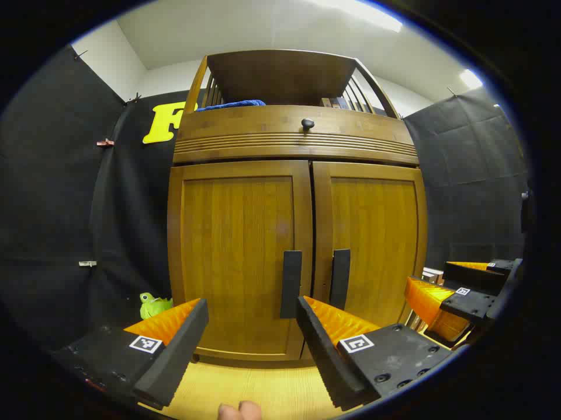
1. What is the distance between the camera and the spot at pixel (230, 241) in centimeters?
33.7 centimeters.
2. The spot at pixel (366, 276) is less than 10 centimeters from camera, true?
No.
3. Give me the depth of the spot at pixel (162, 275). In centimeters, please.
71.4 centimeters.
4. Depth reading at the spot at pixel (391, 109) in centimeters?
39.0 centimeters.
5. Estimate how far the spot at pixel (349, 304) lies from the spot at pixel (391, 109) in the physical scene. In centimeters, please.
57.1 centimeters.
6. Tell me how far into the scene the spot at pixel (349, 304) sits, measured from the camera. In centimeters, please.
32.5 centimeters.
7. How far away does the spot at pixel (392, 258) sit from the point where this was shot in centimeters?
34.3 centimeters.
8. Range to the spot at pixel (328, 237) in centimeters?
33.8 centimeters.
